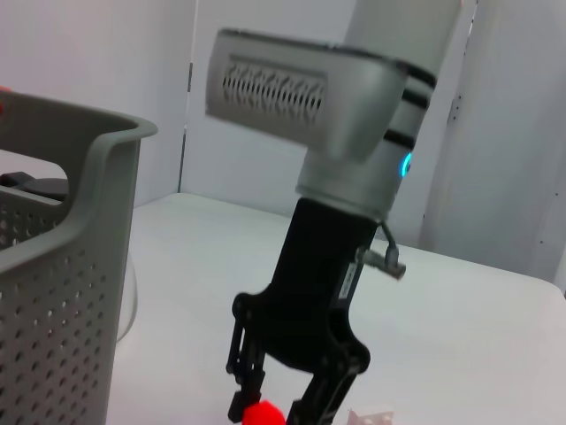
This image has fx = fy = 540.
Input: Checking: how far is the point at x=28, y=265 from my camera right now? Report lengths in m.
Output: 0.204 m
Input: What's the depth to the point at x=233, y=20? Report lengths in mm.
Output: 797 mm
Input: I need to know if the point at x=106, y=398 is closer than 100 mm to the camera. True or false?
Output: False
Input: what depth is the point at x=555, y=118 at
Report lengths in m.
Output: 0.761 m
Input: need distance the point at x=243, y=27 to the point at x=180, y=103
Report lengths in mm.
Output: 145 mm
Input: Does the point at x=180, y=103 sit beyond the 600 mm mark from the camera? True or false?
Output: True
